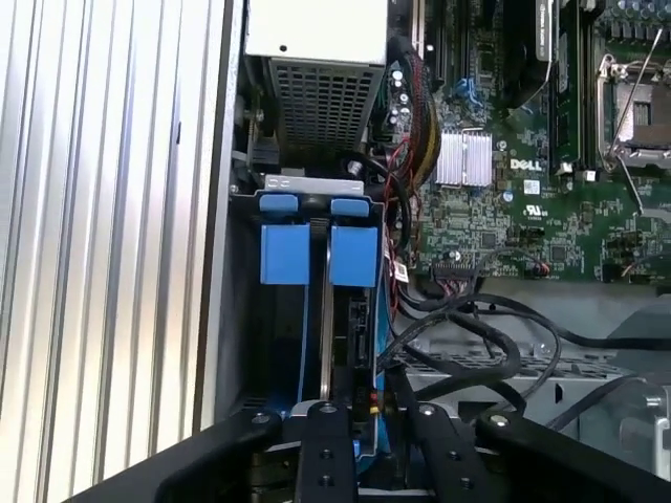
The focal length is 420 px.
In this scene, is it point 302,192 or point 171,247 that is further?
point 171,247

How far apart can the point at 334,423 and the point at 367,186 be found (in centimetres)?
19.2

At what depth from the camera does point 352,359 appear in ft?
0.60

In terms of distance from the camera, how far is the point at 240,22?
6.98 inches

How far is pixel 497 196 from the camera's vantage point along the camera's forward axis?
331 millimetres

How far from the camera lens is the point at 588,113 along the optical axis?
327 millimetres

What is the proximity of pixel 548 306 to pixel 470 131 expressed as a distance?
0.16m

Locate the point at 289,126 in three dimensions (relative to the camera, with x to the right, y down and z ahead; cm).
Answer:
(-2.7, -8.0, 25.2)

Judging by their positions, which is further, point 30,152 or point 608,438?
point 30,152

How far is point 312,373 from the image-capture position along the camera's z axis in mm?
208

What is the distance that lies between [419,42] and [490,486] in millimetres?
330

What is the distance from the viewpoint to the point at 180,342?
319mm

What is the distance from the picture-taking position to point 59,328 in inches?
12.22

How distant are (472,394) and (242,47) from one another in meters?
0.22

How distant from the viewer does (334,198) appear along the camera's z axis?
186 millimetres

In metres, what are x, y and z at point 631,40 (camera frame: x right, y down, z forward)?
(0.252, -0.185, 0.349)

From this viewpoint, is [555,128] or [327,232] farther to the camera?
[555,128]

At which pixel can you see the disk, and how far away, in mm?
(356, 326), 185 mm
